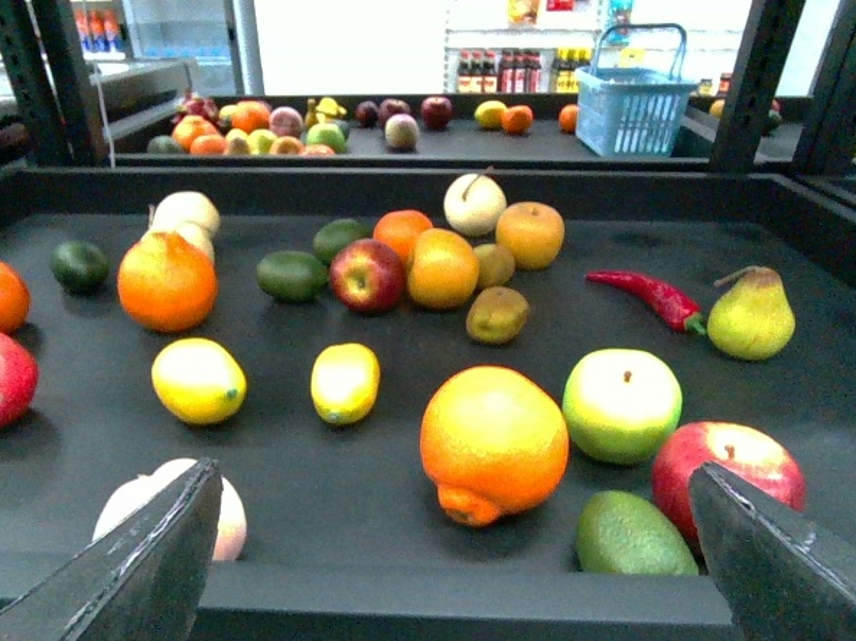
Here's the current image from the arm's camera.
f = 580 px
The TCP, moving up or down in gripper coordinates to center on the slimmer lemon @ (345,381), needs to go 18.8 cm down.
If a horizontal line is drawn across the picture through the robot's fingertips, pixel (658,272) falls above it.
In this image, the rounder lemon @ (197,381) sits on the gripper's left.
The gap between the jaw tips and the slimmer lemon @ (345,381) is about 37.8 cm.
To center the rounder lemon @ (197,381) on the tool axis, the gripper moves 17.2 cm left and 17.6 cm down.
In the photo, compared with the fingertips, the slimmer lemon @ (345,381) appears higher.
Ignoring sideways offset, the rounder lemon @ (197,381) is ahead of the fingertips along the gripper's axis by 30.4 cm.
